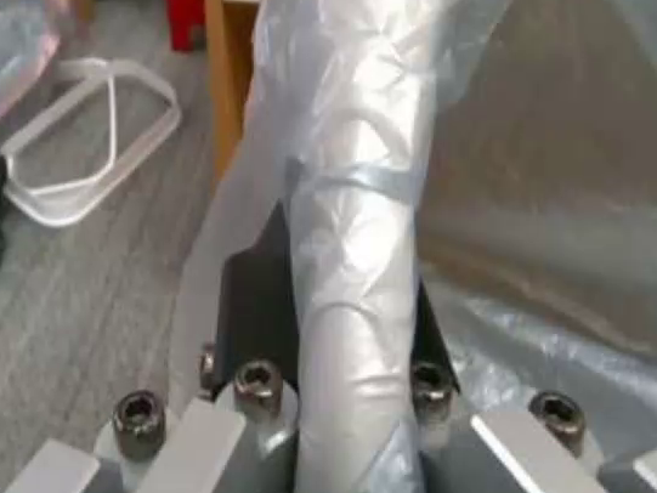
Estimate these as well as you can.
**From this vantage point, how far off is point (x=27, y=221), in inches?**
I'd say 26.1 inches.

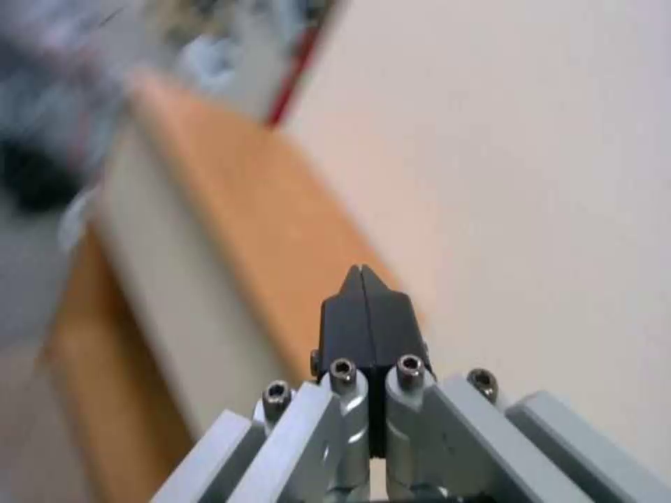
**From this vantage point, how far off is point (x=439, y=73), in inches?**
I'd say 22.1 inches.

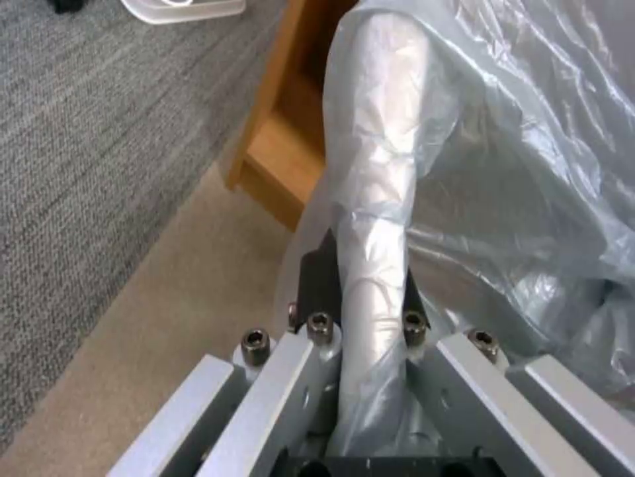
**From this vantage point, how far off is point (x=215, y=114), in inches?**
I'd say 20.4 inches.

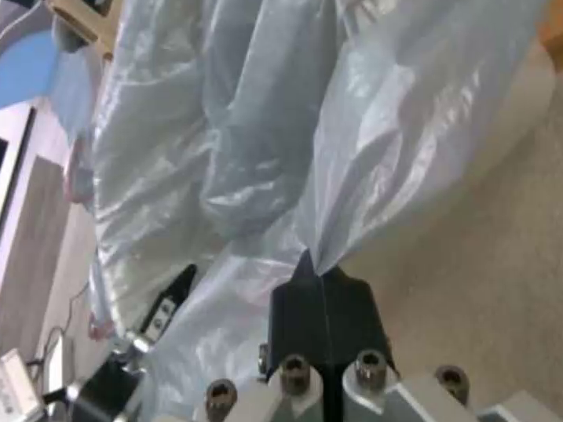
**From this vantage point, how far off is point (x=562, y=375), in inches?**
I'd say 13.6 inches.

